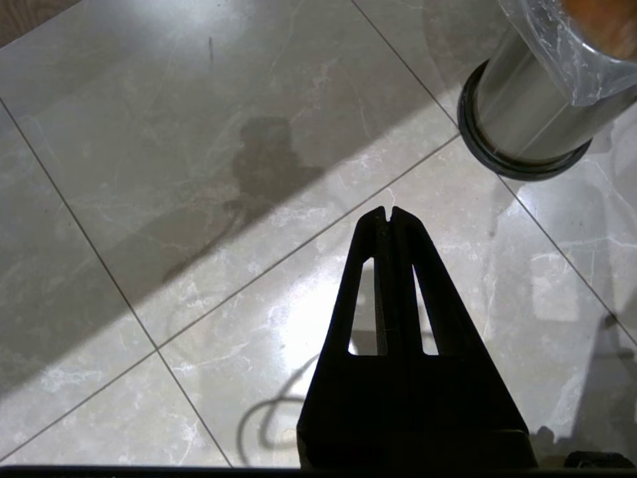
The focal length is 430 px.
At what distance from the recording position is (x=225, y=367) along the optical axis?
2.163 ft

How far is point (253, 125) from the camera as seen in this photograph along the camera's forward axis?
29.10 inches

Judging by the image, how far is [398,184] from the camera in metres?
0.699

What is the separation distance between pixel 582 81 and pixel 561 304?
37.9 centimetres

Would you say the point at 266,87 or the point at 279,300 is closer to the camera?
the point at 279,300

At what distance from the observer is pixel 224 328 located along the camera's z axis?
0.671 metres

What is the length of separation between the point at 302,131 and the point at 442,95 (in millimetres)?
247

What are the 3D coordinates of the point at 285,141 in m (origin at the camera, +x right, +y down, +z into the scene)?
(-0.053, -0.163, 0.730)

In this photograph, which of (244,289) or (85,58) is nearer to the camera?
(244,289)

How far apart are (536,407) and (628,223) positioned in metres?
0.331

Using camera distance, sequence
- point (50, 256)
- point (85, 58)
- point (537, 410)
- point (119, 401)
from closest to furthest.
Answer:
point (537, 410), point (119, 401), point (50, 256), point (85, 58)

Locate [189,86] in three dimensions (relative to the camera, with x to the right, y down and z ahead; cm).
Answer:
(-21.9, -26.1, 76.2)

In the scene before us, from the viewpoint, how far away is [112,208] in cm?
72.4

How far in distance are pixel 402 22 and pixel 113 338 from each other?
0.713 metres

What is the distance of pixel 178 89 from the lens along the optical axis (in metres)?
0.762

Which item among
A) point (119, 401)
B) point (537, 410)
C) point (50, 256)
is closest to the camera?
point (537, 410)

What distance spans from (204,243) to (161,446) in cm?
30.6

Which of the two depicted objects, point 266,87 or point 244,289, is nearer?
point 244,289

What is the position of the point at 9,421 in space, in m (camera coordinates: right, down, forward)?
(-0.455, 0.270, 0.669)

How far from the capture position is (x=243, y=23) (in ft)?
2.567

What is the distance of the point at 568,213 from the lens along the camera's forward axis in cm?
66.8

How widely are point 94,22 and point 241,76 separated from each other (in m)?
0.288

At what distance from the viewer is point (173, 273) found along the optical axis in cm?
69.4
